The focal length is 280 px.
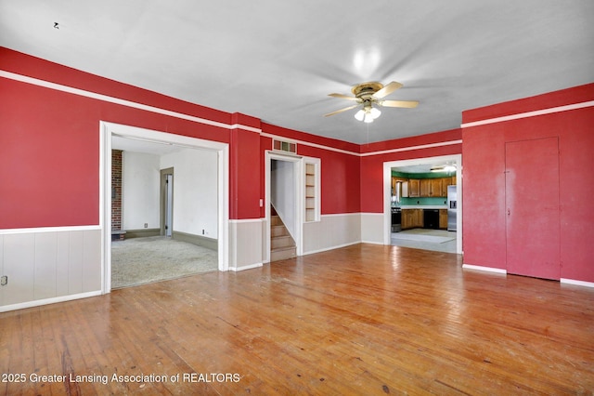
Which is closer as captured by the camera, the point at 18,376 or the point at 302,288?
the point at 18,376

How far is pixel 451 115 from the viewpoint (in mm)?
5281

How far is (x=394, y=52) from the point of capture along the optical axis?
9.88 feet

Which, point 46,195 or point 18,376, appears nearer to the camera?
point 18,376

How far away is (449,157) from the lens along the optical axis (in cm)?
633

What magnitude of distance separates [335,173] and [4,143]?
593 cm

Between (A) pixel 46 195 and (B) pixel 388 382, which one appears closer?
(B) pixel 388 382

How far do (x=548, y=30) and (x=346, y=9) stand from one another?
6.43 feet

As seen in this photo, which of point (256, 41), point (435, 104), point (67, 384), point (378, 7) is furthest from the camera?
point (435, 104)

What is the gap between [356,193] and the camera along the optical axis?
7.87 m

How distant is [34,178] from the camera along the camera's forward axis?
315cm

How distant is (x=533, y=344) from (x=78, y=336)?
3.93 meters

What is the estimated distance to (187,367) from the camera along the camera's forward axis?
2023mm

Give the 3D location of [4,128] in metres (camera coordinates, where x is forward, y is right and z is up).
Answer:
(2.98, -3.11, 0.74)

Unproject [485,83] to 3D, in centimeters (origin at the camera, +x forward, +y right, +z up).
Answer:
(383, 258, 157)

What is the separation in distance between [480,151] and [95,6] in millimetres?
5495

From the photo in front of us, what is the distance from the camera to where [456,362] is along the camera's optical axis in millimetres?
2090

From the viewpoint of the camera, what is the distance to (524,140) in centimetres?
443

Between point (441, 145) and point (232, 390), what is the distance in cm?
654

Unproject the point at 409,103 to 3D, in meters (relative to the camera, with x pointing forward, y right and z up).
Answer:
(3.60, 1.45, 1.21)

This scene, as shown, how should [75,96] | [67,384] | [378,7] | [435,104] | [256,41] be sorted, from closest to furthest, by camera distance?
[67,384], [378,7], [256,41], [75,96], [435,104]

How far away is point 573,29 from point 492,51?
2.04 feet

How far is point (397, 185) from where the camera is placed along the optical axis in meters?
12.0
